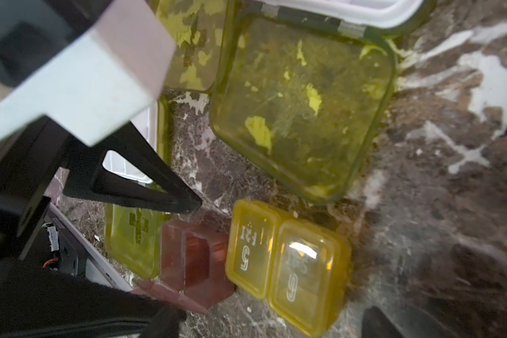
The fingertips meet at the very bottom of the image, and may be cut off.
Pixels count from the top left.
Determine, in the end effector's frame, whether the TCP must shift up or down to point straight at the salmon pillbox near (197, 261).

down

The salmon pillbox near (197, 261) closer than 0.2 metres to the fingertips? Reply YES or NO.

YES

